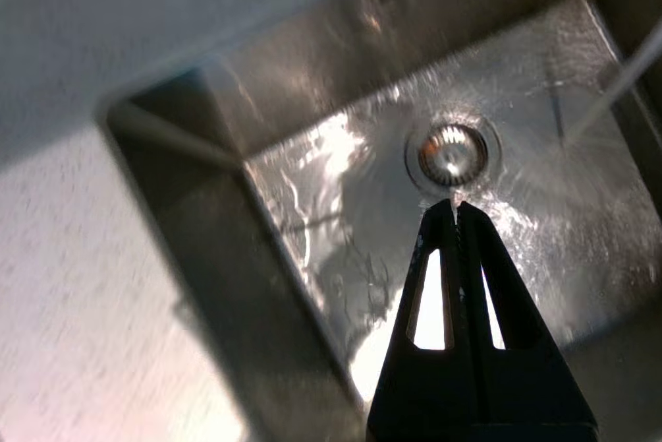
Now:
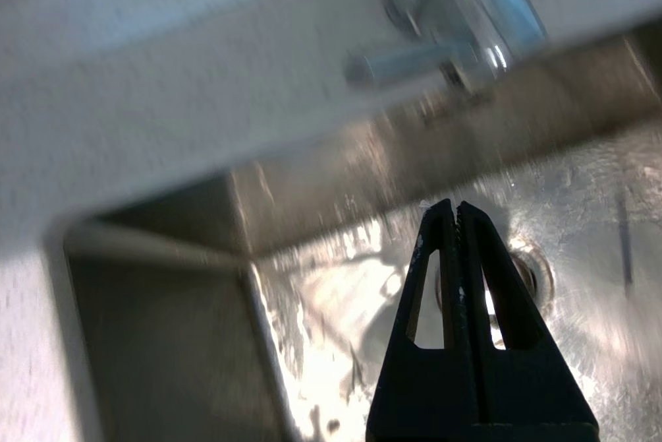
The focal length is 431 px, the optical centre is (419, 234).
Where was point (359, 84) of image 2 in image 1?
out of view
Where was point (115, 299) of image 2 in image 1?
[155, 170]
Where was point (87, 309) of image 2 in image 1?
[139, 173]
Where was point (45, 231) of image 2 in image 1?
[95, 108]
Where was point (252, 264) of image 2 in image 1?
[245, 162]
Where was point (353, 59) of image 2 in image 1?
out of view
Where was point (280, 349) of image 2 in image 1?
[282, 232]
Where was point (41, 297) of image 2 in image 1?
[105, 163]
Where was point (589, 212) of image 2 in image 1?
[524, 82]
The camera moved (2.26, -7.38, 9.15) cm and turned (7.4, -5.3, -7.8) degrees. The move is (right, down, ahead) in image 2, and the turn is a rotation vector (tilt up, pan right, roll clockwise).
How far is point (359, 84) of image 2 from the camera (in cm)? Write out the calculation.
In image 1: out of view, so can't triangulate
Depth by eye: about 24.8 cm
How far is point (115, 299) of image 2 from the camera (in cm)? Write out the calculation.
In image 1: (155, 170)
Lens distortion: small
With the camera's turn undone = (155, 170) rotated by (-7.4, 5.3, 7.8) degrees = (217, 197)
Disparity in x = 217 - 115 = 102 px
Pixels from centre = 217 - 419 = -202 px
Depth = (focal length * move right - pixels from centre * move ahead) / disparity = (431 * 2.26 - (-202) * 9.15) / 102 = (974.06 - (-1848.3)) / 102 = 2822.36 / 102 = 27.7 cm
